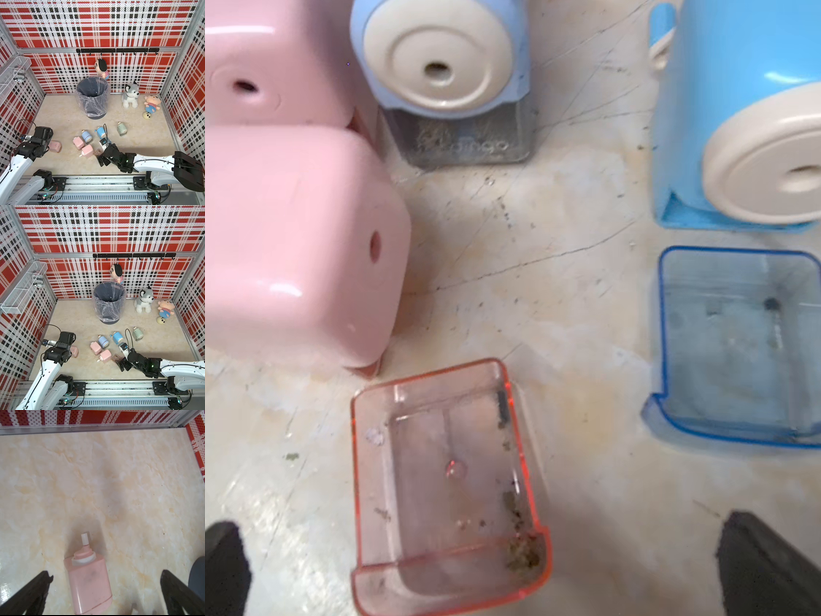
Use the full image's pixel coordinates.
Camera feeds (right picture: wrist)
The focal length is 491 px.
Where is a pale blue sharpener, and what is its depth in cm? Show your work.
Pixel: (438, 0)
Edge pixels: (352, 10), (526, 3)
Apparent span = √((526 − 352)² + (10 − 3)²) = 174 px
True span ≈ 5.3 cm
Distance = focal length × true span / apparent span = 491 × 5.3 / 174 = 15.0 cm
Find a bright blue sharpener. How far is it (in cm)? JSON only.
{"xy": [788, 69], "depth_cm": 12.2}
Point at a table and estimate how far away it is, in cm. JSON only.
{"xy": [607, 606], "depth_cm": 15.4}
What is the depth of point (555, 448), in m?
0.172
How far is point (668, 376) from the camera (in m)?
0.176
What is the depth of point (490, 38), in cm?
14.8
